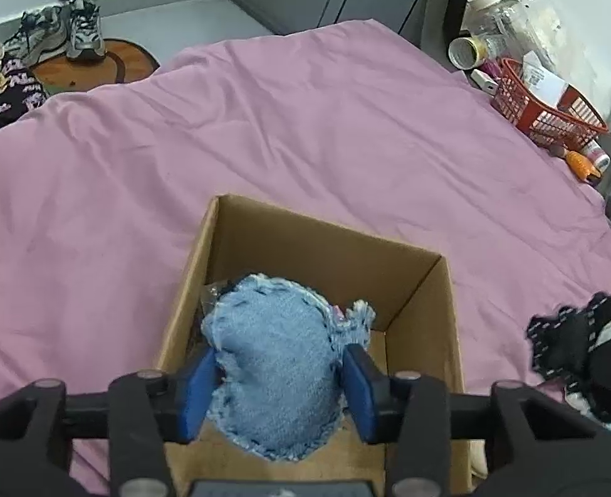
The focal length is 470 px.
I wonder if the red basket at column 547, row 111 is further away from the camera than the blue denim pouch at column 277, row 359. yes
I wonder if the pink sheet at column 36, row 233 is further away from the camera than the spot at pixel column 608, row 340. yes
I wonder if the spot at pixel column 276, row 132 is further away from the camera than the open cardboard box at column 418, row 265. yes
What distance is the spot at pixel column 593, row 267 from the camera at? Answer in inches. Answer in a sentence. The distance between the lens and the spot at pixel column 593, row 267 is 19.3 in.
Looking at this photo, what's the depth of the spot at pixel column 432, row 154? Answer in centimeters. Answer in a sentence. Measured from the camera, the spot at pixel column 432, row 154 is 50.4 cm away.
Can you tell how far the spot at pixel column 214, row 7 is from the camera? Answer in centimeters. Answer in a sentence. The spot at pixel column 214, row 7 lies at roughly 145.5 cm from the camera.
